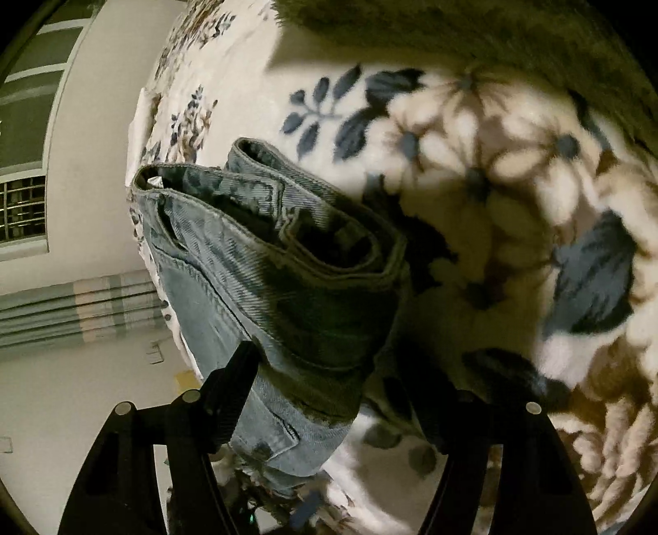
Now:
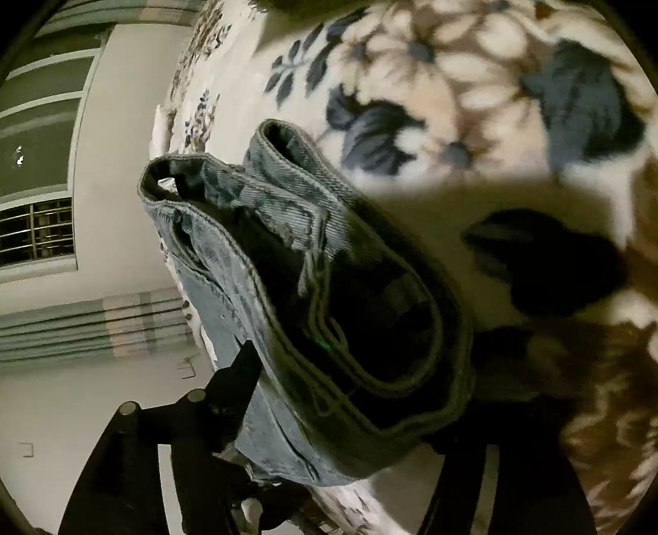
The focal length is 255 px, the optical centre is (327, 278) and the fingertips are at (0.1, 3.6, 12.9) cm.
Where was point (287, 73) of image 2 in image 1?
[311, 120]
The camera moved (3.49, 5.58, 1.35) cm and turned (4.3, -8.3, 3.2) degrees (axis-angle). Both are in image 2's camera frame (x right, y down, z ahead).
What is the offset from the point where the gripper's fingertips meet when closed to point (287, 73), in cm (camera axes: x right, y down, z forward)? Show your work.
Match in image 1: (311, 120)
Lens distortion: too large to triangulate
Depth: about 13.6 cm
Right of the camera: about -2.9 cm
Down from the camera: about -14.7 cm
Offset = (right, down, depth) - fingertips = (-2.9, -14.7, 13.6) - (0.1, 3.6, 12.9) = (-3.0, -18.3, 0.7) cm
Between the fingers? no
